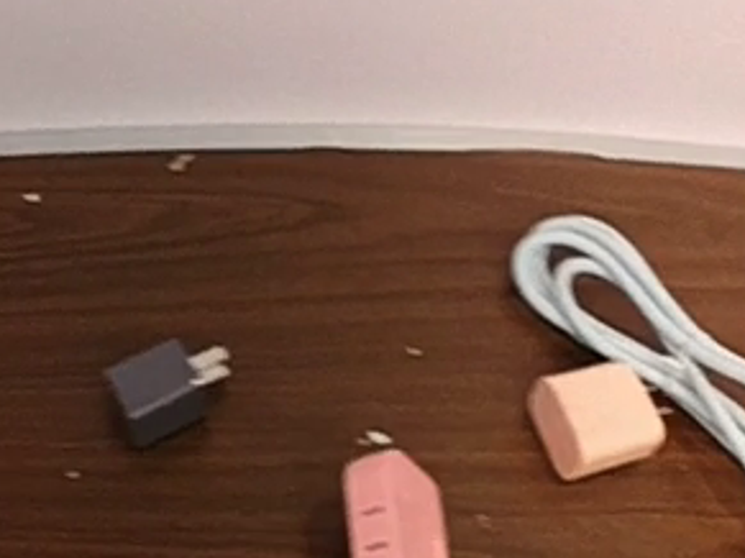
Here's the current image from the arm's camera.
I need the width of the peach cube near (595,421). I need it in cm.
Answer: ~5.3 cm.
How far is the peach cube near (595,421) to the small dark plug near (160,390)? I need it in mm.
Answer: ~177 mm.
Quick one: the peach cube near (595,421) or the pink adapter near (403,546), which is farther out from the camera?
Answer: The peach cube.
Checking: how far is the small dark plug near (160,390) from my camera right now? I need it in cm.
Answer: ~33.4 cm.
